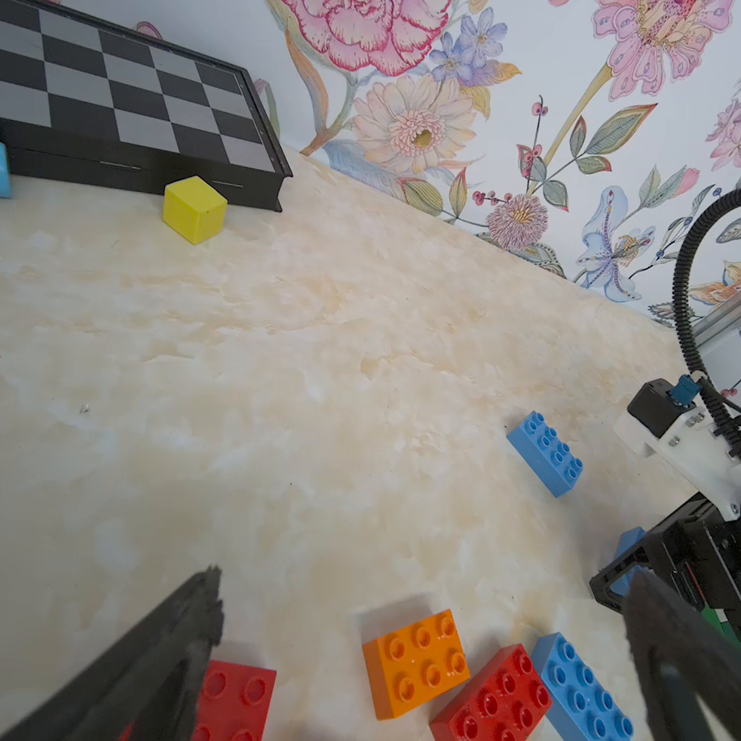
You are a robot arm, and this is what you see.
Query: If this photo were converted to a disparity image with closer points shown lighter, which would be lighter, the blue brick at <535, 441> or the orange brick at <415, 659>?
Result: the orange brick
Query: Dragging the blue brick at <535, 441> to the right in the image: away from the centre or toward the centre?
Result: away from the centre
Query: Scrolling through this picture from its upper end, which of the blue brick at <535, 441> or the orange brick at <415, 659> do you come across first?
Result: the blue brick
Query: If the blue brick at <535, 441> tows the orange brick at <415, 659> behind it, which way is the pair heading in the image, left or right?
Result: right
